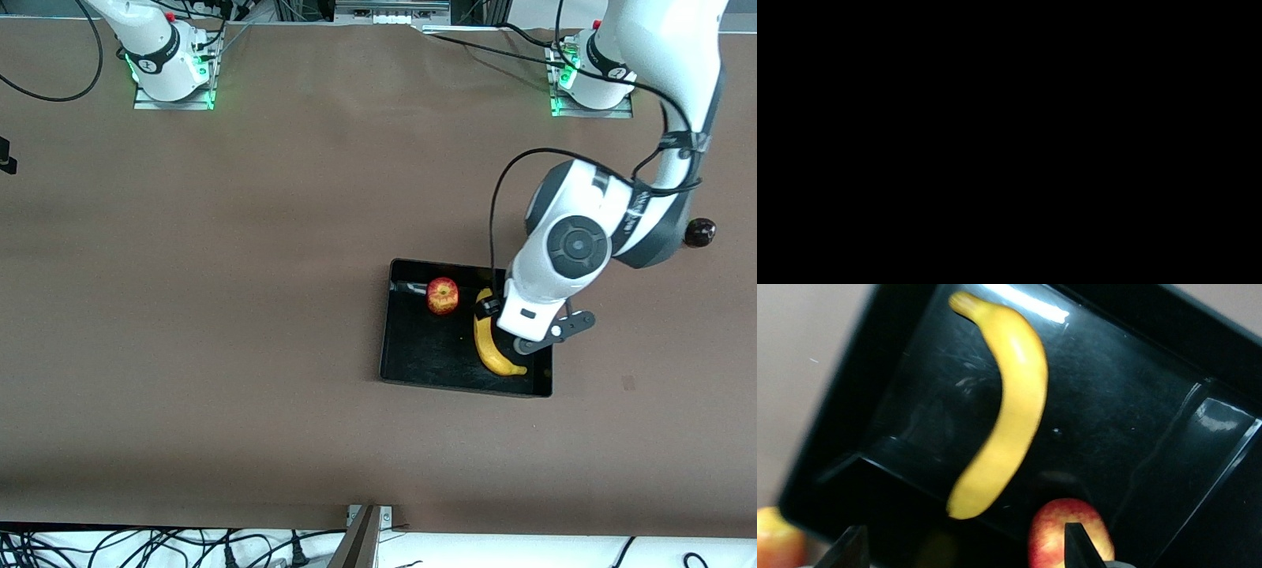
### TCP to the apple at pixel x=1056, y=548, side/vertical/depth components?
Right 6.1 cm; down 5.5 cm; forward 8.6 cm

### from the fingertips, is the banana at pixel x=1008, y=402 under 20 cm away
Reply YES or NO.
YES

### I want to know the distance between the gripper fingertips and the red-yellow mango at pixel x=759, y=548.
About 23.4 cm

